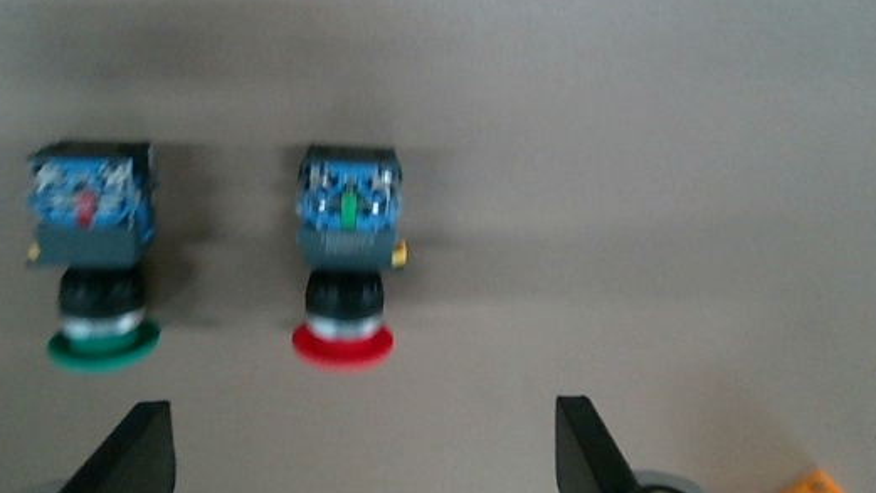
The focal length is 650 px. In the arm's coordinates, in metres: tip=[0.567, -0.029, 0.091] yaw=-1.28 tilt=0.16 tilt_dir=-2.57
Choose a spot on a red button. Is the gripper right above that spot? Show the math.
Red button: at (343, 349)
Going straight down, the gripper lands at: (365, 282)
Error right in the picture ≈ -0.009 m
Error up in the picture ≈ -0.027 m
Picture right, in the arm's axes = (cos(yaw), sin(yaw)) = (cos(-1.28), sin(-1.28)) = (0.287, -0.958)
Picture up, in the arm's axes = (-sin(yaw), cos(yaw)) = (0.958, 0.287)
Move = error right * picture right + error up * picture up = -0.009 * (0.287, -0.958) + (-0.027) * (0.958, 0.287) = (-0.028, 0.001) m
Goal = tip + move = (0.567, -0.029) + (-0.028, 0.001) = (0.539, -0.028) m
Length of the move = sqrt((-0.028)^2 + 0.001^2) = 0.028 m
Lined up (within 0.02 m)? 0.028 >= 0.02, so no
